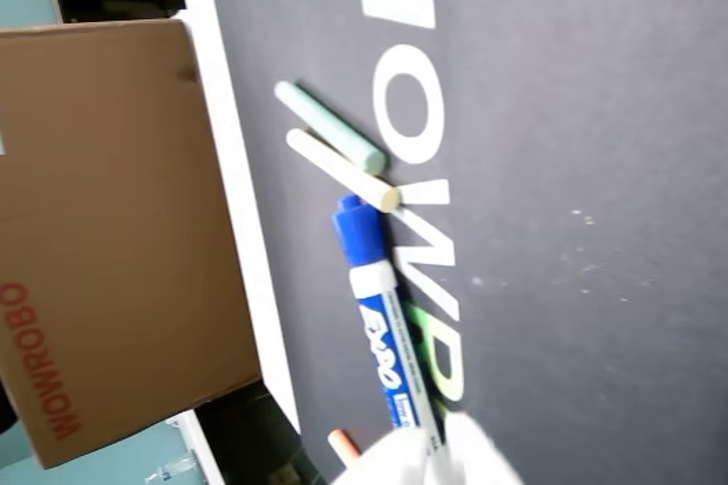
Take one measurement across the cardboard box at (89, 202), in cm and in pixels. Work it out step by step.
Physical span: about 41.2 cm
Endpoints: (53, 26), (136, 431)
Apparent span = sqrt((136 - 53)^2 + (431 - 26)^2) = 413 px
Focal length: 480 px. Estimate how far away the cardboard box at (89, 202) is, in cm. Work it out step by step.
Distance from the camera = focal length * physical span / apparent span = 480 * 41.2 / 413 = 47.9 cm
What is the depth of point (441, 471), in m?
0.187
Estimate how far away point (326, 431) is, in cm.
33.1
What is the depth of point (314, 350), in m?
0.311
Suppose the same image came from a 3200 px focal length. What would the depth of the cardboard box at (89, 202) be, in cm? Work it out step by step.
Distance from the camera = focal length * physical span / apparent span = 3200 * 41.2 / 413 = 319.2 cm
